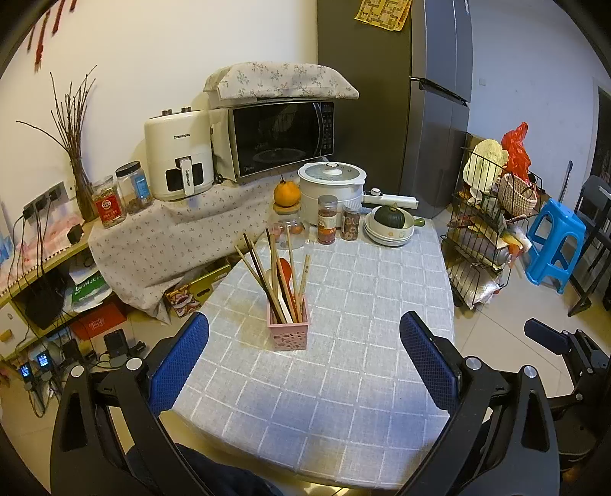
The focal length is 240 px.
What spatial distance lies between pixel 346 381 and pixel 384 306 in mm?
217

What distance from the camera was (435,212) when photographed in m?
1.318

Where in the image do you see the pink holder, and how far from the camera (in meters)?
(287, 334), 0.413 meters

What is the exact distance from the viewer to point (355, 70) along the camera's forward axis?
84.1 cm

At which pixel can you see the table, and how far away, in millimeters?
(344, 382), 394 millimeters

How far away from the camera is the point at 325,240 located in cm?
73.4

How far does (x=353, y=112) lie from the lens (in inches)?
38.47

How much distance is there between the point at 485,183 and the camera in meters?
0.585

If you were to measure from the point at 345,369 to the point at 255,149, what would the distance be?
0.696m

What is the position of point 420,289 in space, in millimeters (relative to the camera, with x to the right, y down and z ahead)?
(311, 107, 579)

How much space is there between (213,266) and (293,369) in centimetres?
56.1

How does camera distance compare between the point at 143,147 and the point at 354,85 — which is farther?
the point at 354,85

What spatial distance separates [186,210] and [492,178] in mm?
1027

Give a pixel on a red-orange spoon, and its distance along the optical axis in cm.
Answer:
(285, 267), 43.7 cm

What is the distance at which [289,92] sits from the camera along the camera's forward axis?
67.4 cm

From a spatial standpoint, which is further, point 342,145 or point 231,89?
point 342,145

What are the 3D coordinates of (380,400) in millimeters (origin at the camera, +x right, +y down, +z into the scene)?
(139, 280, 356)

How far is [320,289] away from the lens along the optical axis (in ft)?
1.934

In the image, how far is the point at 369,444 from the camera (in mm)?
286

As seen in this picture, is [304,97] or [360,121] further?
[360,121]
